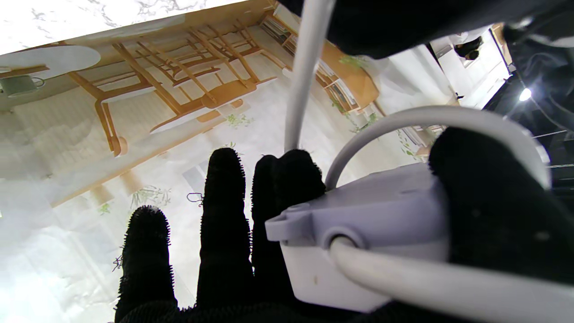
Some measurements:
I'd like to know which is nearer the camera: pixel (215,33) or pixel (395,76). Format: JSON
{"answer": "pixel (215,33)"}
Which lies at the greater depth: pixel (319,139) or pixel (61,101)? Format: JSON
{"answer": "pixel (319,139)"}
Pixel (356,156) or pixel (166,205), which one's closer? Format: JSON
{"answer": "pixel (166,205)"}
